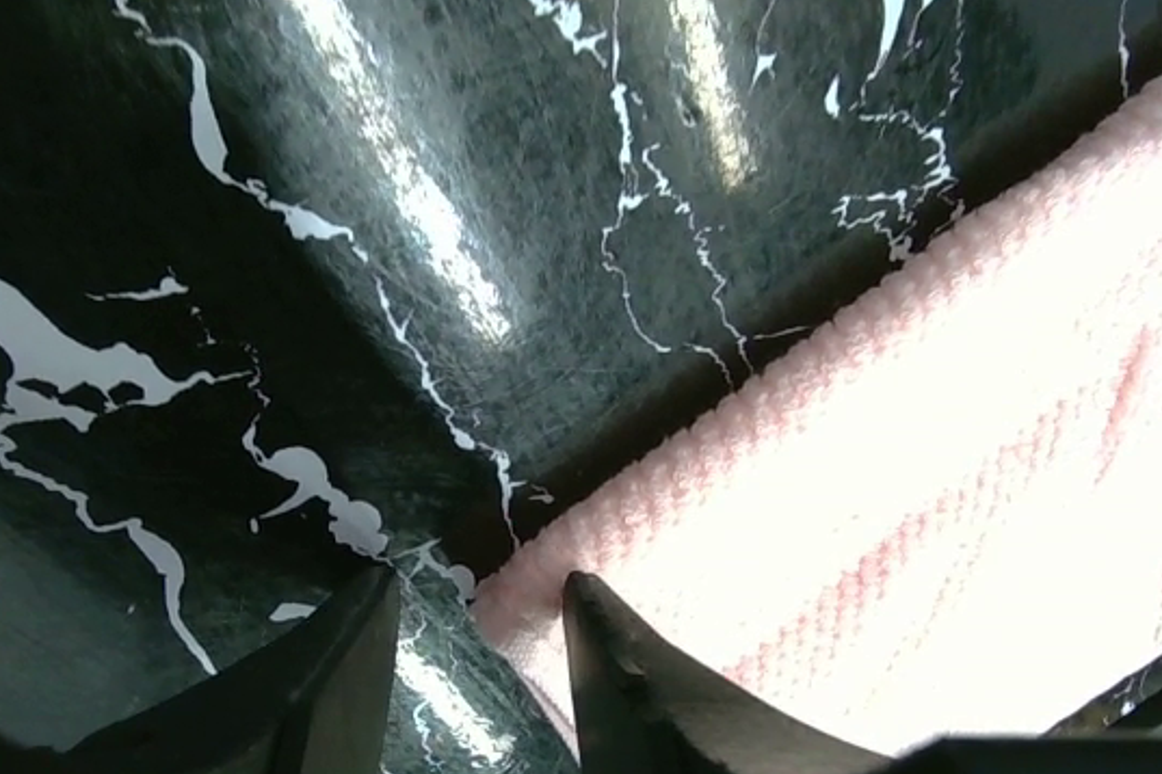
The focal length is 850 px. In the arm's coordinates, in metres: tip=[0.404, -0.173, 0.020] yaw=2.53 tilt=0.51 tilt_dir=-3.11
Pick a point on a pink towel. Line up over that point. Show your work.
Pink towel: at (912, 537)
Spot straight below the gripper: (456, 562)
Offset right in the image ≈ 0.110 m
Offset up in the image ≈ -0.019 m (measured in the arm's xy plane; from this camera angle, the point appears above the landing spot)
Image right, in the arm's axes = (cos(yaw), sin(yaw)) = (cos(2.53), sin(2.53)) = (-0.819, 0.574)
Image up, in the arm's axes = (-sin(yaw), cos(yaw)) = (-0.574, -0.819)
Move = offset right · image right + offset up · image up = 0.110 · (-0.819, 0.574) + (-0.019) · (-0.574, -0.819) = (-0.079, 0.079) m
Target = tip + move = (0.404, -0.173) + (-0.079, 0.079) = (0.325, -0.094) m
Length of the move = √((-0.079)² + 0.079²) = 0.112 m
Lined up already (within 0.02 m)? 0.112 ≥ 0.02, so no
